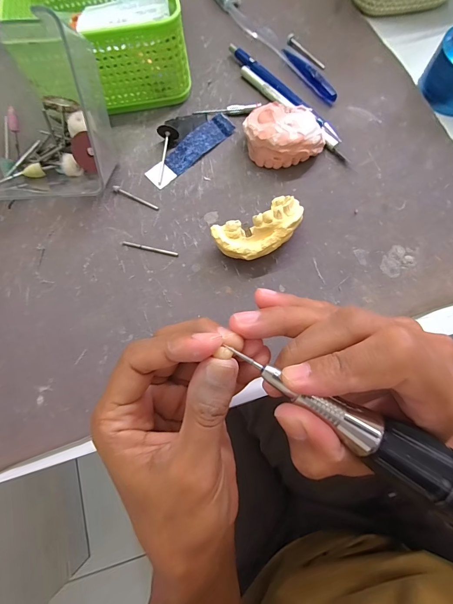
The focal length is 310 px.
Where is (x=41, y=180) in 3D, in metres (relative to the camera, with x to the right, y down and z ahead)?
(-0.147, -0.097, 0.243)

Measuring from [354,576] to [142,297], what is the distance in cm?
34.6

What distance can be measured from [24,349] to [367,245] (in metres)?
0.260

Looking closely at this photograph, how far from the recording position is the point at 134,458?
0.476 feet

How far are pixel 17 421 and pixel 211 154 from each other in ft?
0.804

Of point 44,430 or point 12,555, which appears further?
point 12,555

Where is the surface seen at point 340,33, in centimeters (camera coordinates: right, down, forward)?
(11.0, -25.9, 29.4)

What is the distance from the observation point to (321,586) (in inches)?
12.29

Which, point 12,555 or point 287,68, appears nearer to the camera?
point 287,68

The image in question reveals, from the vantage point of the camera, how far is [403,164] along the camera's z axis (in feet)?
0.829

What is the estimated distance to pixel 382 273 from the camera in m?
0.225

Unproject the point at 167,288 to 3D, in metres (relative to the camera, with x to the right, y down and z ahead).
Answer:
(-0.044, -0.010, 0.225)

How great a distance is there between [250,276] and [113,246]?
0.108 metres

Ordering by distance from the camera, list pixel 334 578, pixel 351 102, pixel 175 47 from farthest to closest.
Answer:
pixel 334 578
pixel 351 102
pixel 175 47

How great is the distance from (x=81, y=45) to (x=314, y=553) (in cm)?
51.9

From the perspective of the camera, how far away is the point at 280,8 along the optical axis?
0.305 metres

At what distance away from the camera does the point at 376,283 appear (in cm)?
22.4

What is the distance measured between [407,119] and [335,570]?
0.447 m

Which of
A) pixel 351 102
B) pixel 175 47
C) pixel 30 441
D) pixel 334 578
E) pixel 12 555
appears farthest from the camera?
pixel 12 555

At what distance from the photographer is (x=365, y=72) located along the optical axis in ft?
0.921

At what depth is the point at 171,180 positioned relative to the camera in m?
0.250

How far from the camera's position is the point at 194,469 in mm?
132
